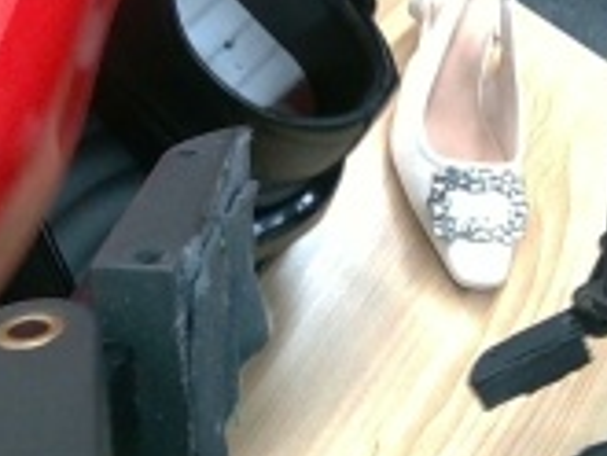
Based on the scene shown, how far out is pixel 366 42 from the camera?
0.291 m

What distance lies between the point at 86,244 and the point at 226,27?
0.101m

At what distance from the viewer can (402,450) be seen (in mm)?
416

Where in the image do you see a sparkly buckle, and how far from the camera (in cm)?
[480, 204], 44.3 cm

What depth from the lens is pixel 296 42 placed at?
0.320 m

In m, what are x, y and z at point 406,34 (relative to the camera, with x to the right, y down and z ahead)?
(0.072, -0.134, 0.543)

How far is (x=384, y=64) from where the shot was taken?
0.285 m

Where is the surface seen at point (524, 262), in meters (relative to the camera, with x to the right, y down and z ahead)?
(0.134, 0.021, 0.478)

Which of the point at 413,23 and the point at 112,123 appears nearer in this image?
the point at 112,123

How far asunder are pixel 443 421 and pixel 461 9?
24.5 cm

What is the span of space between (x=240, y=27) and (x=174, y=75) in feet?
0.206

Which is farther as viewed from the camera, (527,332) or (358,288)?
(358,288)

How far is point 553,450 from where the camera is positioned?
16.92 inches

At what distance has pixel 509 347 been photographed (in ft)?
0.859

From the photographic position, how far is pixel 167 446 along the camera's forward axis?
8.5 centimetres

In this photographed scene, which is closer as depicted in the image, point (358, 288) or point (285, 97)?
point (285, 97)

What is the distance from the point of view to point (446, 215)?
440 millimetres

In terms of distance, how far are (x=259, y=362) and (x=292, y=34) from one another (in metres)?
0.182
